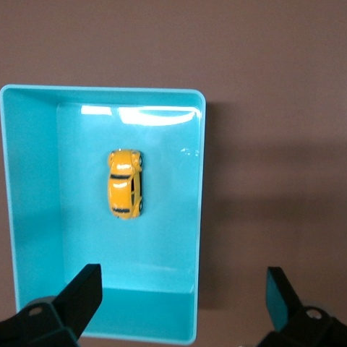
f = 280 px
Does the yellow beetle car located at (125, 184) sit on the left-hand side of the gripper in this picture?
yes

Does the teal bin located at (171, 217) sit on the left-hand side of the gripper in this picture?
yes

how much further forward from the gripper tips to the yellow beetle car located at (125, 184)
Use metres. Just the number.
0.237

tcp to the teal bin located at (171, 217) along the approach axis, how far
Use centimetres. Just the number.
27.6

